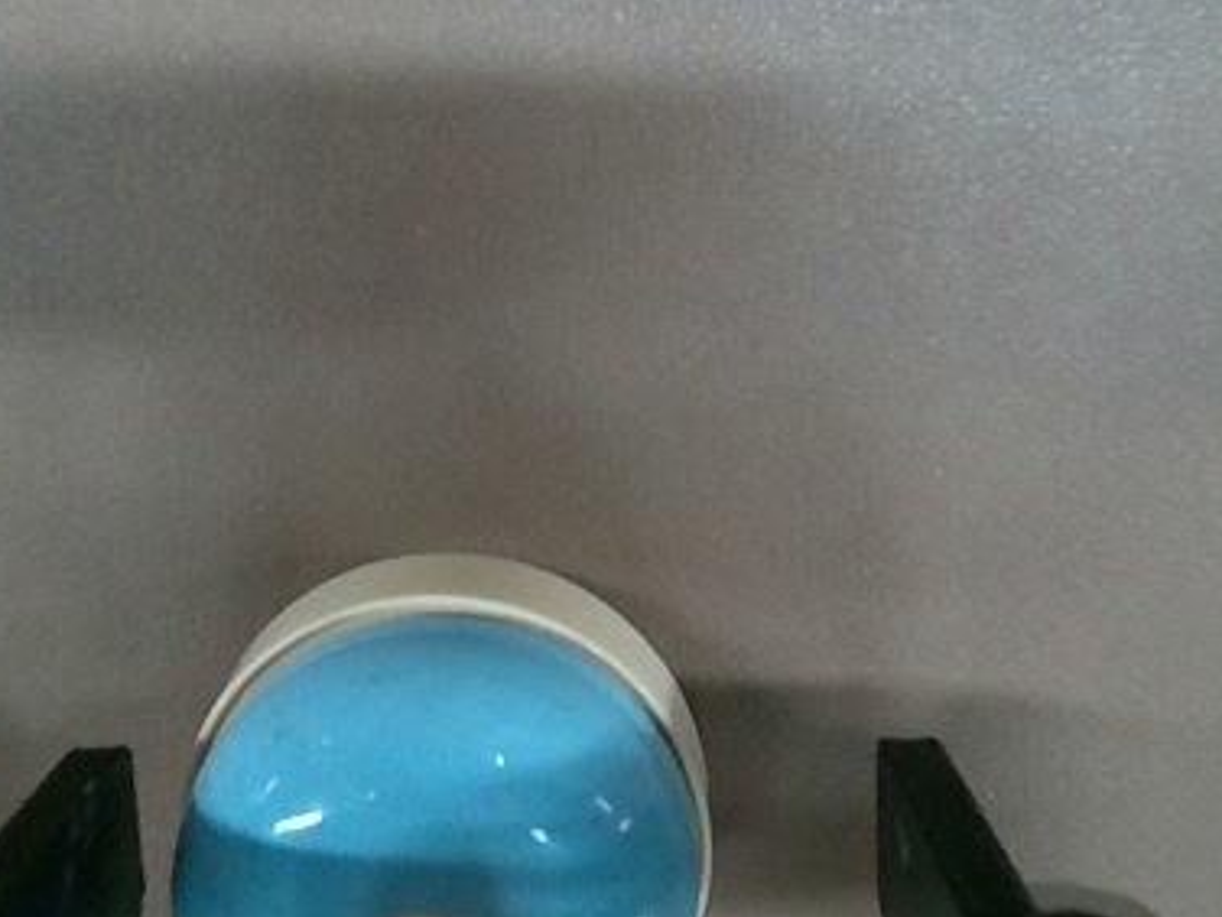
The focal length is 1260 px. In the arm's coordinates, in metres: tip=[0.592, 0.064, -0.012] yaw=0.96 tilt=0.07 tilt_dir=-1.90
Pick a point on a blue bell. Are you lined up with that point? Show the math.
Blue bell: pixel (446, 840)
Where the gripper would land: (506, 765)
Offset right in the image ≈ -0.001 m
Offset up in the image ≈ 0.013 m, after correcting for the viewing angle (in raw pixels, the point is below the landing spot)
Image right, in the arm's axes = (cos(yaw), sin(yaw)) = (cos(0.96), sin(0.96)) = (0.574, 0.819)
Image up, in the arm's axes = (-sin(yaw), cos(yaw)) = (-0.819, 0.574)
Move = offset right × image right + offset up × image up = -0.001 × (0.574, 0.819) + 0.013 × (-0.819, 0.574) = (-0.011, 0.007) m
New position = tip + move = (0.592, 0.064) + (-0.011, 0.007) = (0.581, 0.071) m
Distance to move = √((-0.011)² + 0.007²) = 0.013 m
Lined up (within 0.02 m)? 0.013 < 0.02, so yes
